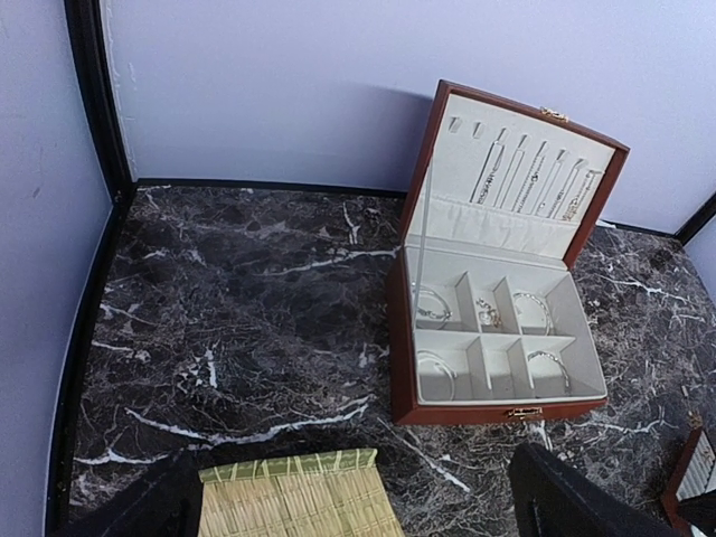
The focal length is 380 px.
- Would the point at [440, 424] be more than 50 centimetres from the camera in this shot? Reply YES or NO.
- NO
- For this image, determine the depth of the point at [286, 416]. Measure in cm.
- 33.0 centimetres, roughly.
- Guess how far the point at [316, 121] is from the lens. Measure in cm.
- Estimated at 45.2 centimetres.
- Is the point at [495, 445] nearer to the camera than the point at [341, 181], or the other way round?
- The point at [495, 445], I think.
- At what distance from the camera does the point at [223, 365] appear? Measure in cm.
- Somewhere near 34.5 centimetres.
